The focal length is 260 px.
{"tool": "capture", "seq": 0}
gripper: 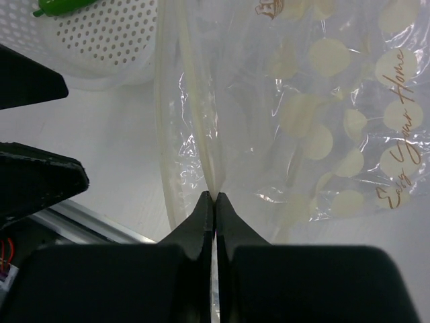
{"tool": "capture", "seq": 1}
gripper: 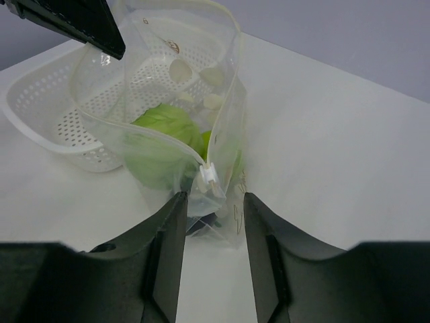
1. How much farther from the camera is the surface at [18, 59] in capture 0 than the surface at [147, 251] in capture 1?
0.072m
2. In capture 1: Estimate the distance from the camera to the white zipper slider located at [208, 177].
0.169m
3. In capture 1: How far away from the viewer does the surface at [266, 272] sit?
0.080m
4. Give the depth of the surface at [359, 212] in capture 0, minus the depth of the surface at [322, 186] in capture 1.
-0.107m
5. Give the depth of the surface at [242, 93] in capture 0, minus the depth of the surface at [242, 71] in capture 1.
-0.264m
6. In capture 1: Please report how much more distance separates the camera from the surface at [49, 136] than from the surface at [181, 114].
0.159m
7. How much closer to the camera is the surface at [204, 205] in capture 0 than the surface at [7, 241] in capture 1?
0.227m
